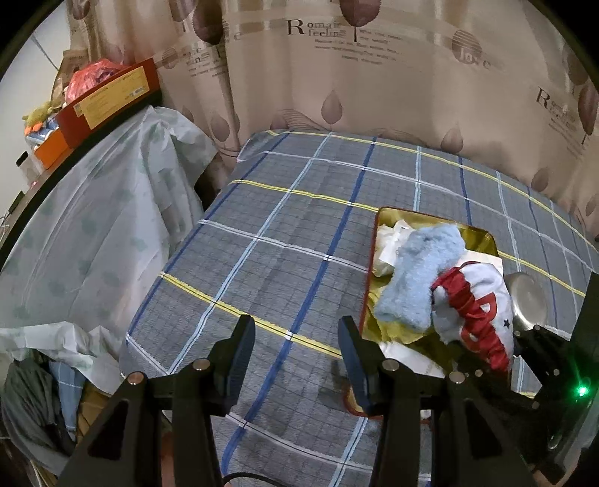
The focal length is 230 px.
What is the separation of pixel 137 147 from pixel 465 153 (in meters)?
0.87

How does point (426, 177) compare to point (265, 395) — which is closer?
point (265, 395)

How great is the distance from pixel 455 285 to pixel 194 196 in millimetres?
841

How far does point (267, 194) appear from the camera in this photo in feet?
1.23

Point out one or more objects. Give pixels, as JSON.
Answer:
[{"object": "pale plastic sheet", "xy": [93, 224]}]

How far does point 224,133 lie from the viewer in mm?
492

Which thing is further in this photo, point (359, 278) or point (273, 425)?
point (359, 278)

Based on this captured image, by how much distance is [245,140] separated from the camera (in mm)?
505

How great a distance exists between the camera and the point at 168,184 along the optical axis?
0.65 metres

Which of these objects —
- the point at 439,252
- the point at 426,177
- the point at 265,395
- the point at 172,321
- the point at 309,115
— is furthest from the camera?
the point at 309,115

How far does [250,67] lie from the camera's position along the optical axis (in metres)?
0.36

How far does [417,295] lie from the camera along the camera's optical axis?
6.30 inches

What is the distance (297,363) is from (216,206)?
11.11 inches

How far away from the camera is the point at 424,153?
1.333 feet

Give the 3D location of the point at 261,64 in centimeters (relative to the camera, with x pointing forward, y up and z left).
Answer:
(36.4, 42.4, 7.3)

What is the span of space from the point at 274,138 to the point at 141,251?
514mm

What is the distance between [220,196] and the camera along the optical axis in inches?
15.20

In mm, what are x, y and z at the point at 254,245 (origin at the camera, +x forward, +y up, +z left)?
(312, 17, 57)
